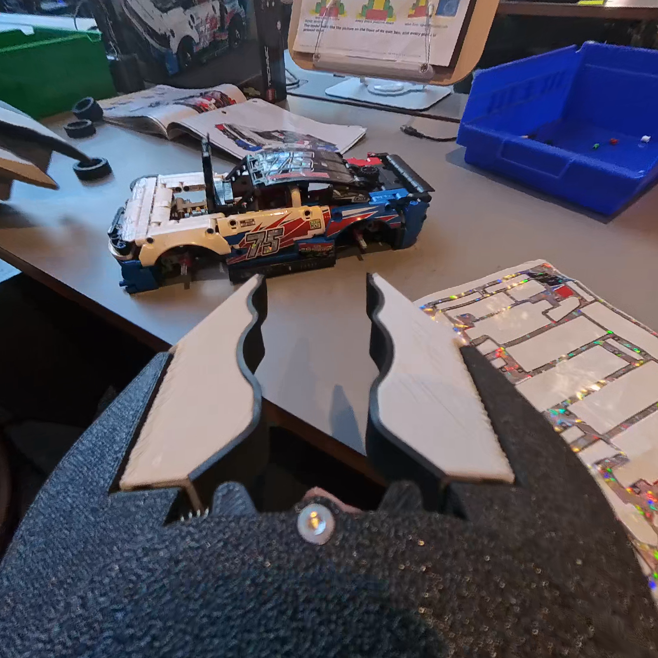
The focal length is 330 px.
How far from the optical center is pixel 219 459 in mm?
66

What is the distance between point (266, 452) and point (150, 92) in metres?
0.845

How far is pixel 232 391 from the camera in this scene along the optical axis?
8.0 centimetres

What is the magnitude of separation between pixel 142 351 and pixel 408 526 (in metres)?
0.472

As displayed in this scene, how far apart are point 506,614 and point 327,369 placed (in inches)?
7.58

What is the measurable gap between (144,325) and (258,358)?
198 mm

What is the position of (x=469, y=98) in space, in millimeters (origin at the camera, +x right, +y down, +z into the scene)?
(171, -283, 398)

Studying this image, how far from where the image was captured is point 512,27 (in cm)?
138.4

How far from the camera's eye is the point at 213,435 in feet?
0.230

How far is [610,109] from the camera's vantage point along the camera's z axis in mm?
506

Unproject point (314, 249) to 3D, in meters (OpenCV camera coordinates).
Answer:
(-0.014, -0.072, 0.295)

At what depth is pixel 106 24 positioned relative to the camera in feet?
2.192

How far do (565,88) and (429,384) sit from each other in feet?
2.240

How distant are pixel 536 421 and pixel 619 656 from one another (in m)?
0.039

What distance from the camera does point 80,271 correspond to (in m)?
0.302

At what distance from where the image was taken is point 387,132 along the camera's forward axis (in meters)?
0.528

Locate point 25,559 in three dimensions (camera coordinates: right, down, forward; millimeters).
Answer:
(-46, 35, 51)

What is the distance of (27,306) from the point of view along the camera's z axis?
15.60 inches
